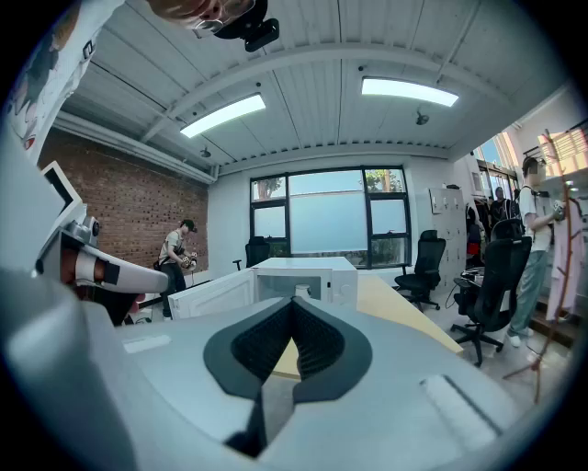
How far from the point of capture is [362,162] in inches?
98.07

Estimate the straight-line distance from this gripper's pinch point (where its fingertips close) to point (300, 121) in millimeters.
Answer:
2652

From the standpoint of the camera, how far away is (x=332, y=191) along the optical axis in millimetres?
2764

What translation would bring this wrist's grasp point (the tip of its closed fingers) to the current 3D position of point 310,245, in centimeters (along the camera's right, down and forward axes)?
(36.8, 22.6, 278.4)

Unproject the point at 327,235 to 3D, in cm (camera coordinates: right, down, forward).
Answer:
(68.8, 6.5, 278.4)

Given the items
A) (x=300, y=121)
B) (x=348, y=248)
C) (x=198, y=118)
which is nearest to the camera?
(x=198, y=118)

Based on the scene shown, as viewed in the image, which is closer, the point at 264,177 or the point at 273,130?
the point at 273,130

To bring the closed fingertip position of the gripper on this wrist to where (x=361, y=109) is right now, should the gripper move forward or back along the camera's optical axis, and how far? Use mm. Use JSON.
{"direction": "forward", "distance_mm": 1442}

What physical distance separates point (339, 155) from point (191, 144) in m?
3.070

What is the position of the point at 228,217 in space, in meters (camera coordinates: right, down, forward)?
(-1.621, -0.354, 3.239)

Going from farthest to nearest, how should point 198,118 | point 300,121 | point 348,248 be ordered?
point 348,248
point 300,121
point 198,118

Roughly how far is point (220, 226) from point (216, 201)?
677mm

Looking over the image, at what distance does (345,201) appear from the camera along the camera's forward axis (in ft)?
8.823

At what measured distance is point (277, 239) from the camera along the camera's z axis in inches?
123.13

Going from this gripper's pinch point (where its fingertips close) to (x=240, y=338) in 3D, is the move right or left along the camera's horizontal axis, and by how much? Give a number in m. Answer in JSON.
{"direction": "left", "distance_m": 0.020}

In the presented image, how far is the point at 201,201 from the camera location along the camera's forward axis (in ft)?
10.377

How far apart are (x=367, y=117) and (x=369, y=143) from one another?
724 mm

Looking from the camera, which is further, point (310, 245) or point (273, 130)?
point (310, 245)

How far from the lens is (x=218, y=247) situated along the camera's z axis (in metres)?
3.290

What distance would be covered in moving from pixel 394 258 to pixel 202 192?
15.572 ft

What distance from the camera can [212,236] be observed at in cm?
334.0

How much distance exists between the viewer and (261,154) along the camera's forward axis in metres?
2.898

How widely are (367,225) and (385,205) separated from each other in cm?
56.9

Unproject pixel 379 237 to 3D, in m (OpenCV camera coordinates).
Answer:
(1.737, 0.120, 2.540)

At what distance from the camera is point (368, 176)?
2.575 meters

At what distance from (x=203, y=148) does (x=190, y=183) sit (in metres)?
0.913

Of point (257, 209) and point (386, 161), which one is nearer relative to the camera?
point (386, 161)
